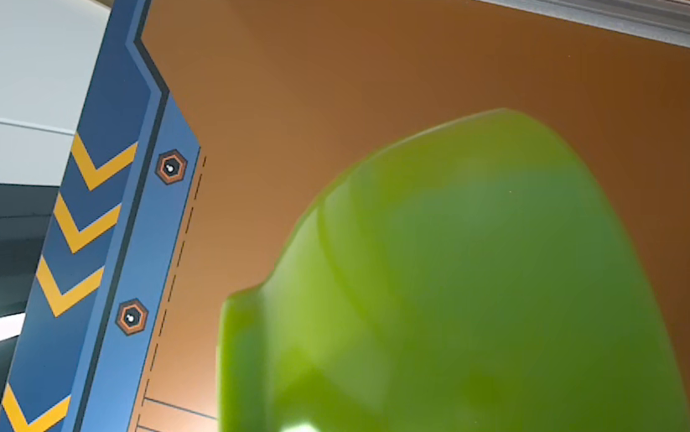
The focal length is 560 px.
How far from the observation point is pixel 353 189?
9.4cm

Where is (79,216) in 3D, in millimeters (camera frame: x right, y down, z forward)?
(-360, -8, 882)

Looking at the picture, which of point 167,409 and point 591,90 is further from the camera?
point 167,409

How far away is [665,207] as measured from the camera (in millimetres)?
679

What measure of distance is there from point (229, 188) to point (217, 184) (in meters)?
0.017

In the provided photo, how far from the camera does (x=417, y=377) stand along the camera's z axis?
0.078 metres

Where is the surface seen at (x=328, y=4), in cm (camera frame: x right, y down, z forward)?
(-2.0, -28.2, 79.0)

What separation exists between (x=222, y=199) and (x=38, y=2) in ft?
5.438

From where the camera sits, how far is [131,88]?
2.830 feet

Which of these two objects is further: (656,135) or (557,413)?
(656,135)

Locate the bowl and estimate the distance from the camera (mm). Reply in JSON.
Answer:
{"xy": [448, 349], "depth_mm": 78}

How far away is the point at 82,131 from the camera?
34.69 inches

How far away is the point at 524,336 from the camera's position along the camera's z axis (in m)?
0.076

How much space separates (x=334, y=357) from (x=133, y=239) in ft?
2.718

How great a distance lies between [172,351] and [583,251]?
0.833 metres

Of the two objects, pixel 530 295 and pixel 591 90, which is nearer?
pixel 530 295

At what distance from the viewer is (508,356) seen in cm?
7.6

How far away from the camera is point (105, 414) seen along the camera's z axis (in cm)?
87.6
